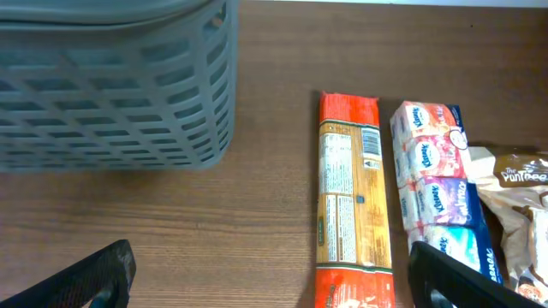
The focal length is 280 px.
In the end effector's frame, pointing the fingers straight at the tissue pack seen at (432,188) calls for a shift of 17.9 centimeters right and 9.3 centimeters down.
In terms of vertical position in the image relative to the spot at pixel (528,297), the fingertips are further up.
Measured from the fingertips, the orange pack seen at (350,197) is 25.1 centimeters away.
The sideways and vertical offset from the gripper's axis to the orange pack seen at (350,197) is 9.2 centimeters right and 11.2 centimeters down.
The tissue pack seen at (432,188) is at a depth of 30.9 centimeters.
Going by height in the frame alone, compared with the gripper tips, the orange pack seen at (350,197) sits higher.
